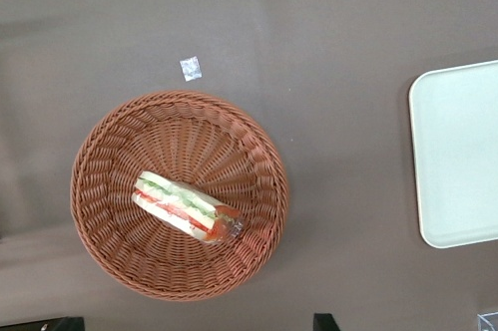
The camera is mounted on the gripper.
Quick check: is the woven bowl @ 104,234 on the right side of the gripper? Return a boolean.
False

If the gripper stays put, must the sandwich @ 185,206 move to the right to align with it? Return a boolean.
True

